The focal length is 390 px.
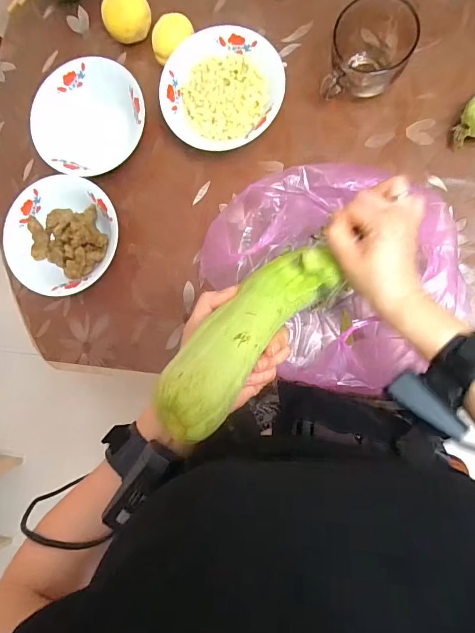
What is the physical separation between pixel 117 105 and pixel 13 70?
0.729ft

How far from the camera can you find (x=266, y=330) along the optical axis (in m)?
0.319

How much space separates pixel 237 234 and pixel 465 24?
1.411 feet

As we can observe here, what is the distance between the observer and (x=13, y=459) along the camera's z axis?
1.462 m

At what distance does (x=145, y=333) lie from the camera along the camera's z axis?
1.968 ft

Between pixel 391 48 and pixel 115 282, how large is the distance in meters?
0.523

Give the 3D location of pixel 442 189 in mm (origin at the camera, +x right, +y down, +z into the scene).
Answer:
(284, -176, 540)

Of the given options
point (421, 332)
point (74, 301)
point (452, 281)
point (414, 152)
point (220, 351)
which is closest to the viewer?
point (220, 351)

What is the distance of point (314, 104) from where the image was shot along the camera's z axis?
0.579 meters

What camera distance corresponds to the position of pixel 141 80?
1.972ft

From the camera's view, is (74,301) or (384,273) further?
(74,301)

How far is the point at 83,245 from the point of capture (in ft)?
1.883

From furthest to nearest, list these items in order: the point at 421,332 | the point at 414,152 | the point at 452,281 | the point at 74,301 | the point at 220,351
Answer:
the point at 74,301
the point at 414,152
the point at 452,281
the point at 421,332
the point at 220,351

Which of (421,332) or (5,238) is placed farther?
(5,238)

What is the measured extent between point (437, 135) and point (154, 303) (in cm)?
47.4

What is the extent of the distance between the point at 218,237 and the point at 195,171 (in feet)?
0.481

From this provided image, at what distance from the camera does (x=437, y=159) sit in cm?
55.0

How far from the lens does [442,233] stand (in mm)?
453

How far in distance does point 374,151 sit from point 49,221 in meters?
0.486

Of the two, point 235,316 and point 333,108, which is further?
point 333,108

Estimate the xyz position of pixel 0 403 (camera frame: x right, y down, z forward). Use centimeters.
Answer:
(-93.1, 34.1, 153.8)

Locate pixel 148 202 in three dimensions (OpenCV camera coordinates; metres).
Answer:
(-0.137, -0.175, 0.602)

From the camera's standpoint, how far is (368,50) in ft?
1.804
